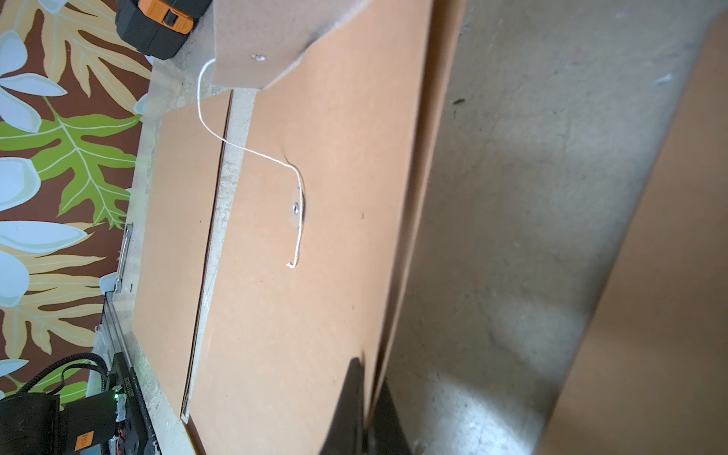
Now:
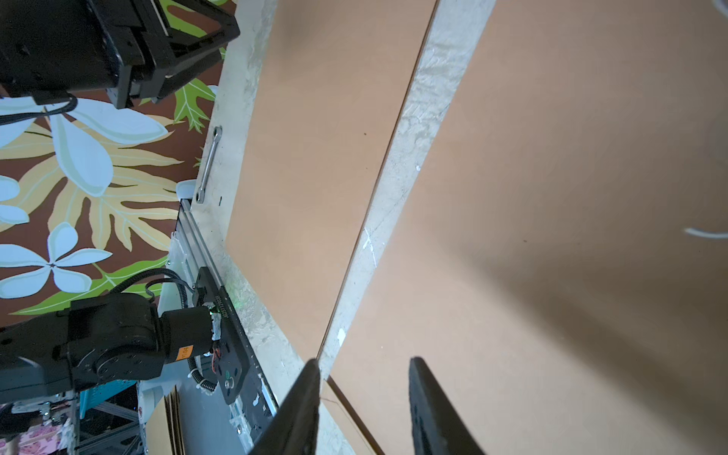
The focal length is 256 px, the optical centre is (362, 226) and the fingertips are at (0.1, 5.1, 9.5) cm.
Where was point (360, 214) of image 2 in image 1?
[201, 280]
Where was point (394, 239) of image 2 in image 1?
[215, 292]
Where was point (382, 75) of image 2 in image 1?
[206, 181]
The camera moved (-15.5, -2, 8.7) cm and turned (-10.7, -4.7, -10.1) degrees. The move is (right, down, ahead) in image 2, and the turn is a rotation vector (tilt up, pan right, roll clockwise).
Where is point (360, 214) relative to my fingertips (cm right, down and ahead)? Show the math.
Match in image 1: (201, 280)
Lens distortion: small
Without the rotation = (201, 280) rotated by (10.7, 4.7, 10.1) degrees = (228, 205)
Disparity in x = 228 - 360 = -132 px
Pixels from centre = 228 - 362 = -134 px
Depth = (focal length · move right - pixels from centre · move ahead) / disparity = (256 · (-15.5) - (-134) · 8.7) / (-132) = (-3968 - (-1165.8)) / (-132) = -2802.2 / (-132) = 21.2 cm
Right of the camera = (x - centre x) · depth / focal length = (360 - 362) · 21.2 / 256 = -0.2 cm
Down from the camera = (y - centre y) · depth / focal length = (214 - 226) · 21.2 / 256 = -1.0 cm
Offset = (right, down, depth) - fingertips = (-0.2, -1.0, 21.2) - (0.1, 5.1, 9.5) = (-0.3, -6.1, 11.7) cm
Between the fingers? no
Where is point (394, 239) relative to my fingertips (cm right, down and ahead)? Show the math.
Match in image 1: (215, 292)
Lens distortion: small
Without the rotation = (215, 292) rotated by (10.7, 4.7, 10.1) degrees = (240, 218)
Disparity in x = 240 - 394 = -154 px
Pixels from centre = 240 - 362 = -122 px
Depth = (focal length · move right - pixels from centre · move ahead) / disparity = (256 · (-15.5) - (-122) · 8.7) / (-154) = (-3968 - (-1061.4)) / (-154) = -2906.6 / (-154) = 18.9 cm
Right of the camera = (x - centre x) · depth / focal length = (394 - 362) · 18.9 / 256 = 2.4 cm
Down from the camera = (y - centre y) · depth / focal length = (239 - 226) · 18.9 / 256 = 1.0 cm
Offset = (right, down, depth) - fingertips = (2.4, 1.0, 18.9) - (0.1, 5.1, 9.5) = (2.3, -4.1, 9.4) cm
Between the fingers? no
